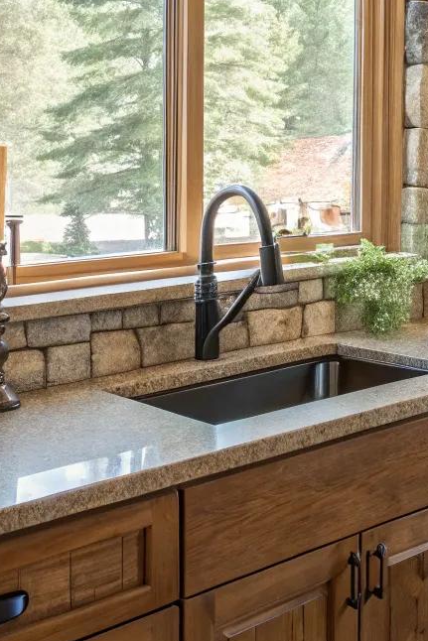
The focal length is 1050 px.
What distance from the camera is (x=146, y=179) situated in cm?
254

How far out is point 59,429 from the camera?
1932 millimetres

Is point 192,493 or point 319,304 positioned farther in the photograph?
point 319,304

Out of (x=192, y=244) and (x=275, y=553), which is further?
(x=192, y=244)

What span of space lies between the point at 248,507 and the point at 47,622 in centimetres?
41

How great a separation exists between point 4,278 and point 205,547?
616 mm

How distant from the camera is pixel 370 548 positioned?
6.92 ft

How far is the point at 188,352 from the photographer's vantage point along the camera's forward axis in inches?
97.3

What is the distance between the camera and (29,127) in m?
2.30

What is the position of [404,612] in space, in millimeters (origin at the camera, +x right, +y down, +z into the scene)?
(390, 585, 2210)

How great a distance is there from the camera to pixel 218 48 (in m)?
2.62

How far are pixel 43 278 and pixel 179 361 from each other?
36 centimetres

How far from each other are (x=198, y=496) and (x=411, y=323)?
1355 millimetres

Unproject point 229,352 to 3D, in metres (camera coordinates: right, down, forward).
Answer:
(0.04, 0.07, 2.55)

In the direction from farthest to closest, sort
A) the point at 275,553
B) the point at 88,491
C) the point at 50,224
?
the point at 50,224
the point at 275,553
the point at 88,491

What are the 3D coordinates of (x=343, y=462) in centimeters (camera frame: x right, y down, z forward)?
(25, 27, 203)

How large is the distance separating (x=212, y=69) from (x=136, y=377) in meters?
0.82

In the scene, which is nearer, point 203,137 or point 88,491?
point 88,491

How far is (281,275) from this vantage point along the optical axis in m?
2.25

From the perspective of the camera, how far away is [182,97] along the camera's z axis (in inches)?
100

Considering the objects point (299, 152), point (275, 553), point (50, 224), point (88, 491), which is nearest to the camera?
point (88, 491)

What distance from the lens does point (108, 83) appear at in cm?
243

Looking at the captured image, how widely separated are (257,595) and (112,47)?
126 centimetres
